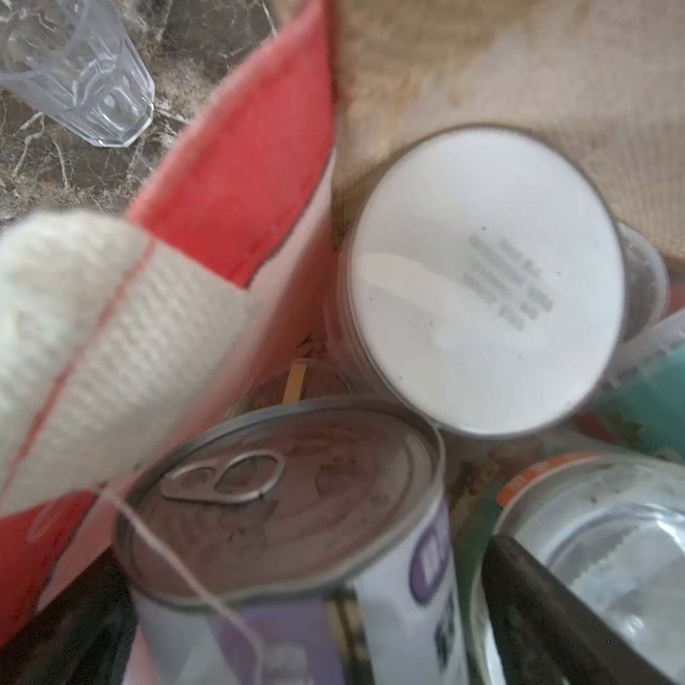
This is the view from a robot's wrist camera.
the white-lidded jar at (474, 317) horizontal offset from tool tip - right: 5 cm
the white-lidded jar at (474, 317) ahead of fingertips along the gripper's axis - 4 cm
up-down alignment to the white-lidded jar at (474, 317), tool frame - up: 5 cm
